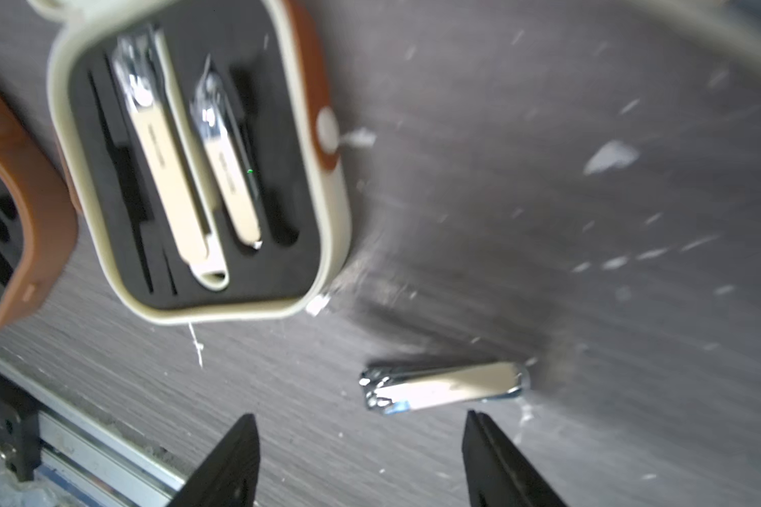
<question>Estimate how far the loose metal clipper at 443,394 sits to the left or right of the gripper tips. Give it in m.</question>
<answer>From here, 0.024m right.</answer>
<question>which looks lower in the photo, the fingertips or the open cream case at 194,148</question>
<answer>The fingertips are lower in the photo.</answer>
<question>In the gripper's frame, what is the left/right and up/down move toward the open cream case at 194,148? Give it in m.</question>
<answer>It's 0.065m left and 0.059m up.</answer>
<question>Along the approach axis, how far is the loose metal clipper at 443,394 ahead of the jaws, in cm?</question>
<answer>2.4cm or so.</answer>
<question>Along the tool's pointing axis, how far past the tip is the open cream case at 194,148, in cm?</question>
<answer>Around 5.7cm to go.</answer>
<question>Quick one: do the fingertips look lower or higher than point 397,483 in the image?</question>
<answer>The fingertips are higher in the image.</answer>
